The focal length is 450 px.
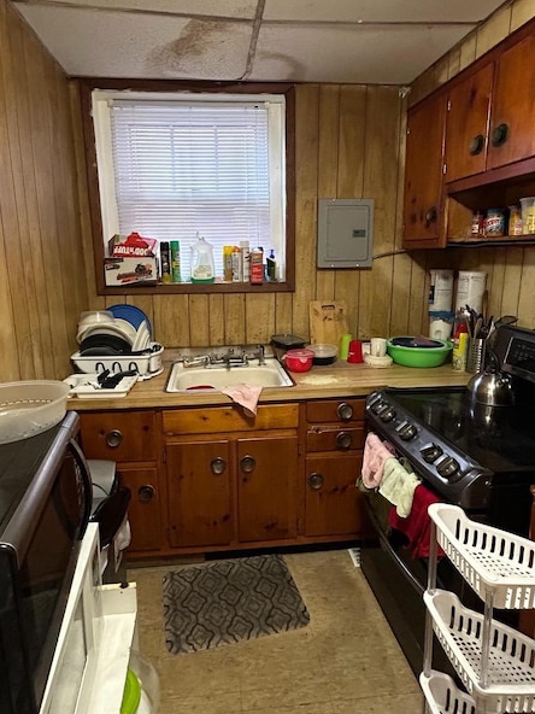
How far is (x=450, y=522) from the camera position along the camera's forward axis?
119 cm

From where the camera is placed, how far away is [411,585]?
162 centimetres

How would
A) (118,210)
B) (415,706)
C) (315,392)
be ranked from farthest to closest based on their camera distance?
(118,210) > (315,392) > (415,706)

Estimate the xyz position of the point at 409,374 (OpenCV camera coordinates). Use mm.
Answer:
(669, 76, 2193)

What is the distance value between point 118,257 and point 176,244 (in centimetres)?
32

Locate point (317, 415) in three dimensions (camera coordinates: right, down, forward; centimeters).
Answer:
(22, 25, 206)

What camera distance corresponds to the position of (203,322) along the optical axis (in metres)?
2.55

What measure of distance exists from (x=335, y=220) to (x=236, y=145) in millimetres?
689

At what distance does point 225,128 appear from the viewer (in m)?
2.43

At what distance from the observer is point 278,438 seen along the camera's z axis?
206 centimetres

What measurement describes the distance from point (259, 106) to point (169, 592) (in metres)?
2.46

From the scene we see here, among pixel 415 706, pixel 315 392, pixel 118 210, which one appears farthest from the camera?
pixel 118 210

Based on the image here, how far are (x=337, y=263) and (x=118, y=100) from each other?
4.82 feet

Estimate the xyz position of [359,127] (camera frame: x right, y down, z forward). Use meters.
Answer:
(0.50, -1.26, 2.45)

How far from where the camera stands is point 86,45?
183 centimetres

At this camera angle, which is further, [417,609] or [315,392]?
[315,392]

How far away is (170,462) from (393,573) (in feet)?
3.27

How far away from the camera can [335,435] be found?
2095 mm

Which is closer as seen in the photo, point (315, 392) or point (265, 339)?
point (315, 392)

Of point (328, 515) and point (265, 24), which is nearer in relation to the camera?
point (265, 24)

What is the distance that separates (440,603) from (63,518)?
983 millimetres

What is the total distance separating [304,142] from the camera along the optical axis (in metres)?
2.42

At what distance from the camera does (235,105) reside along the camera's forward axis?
240 centimetres
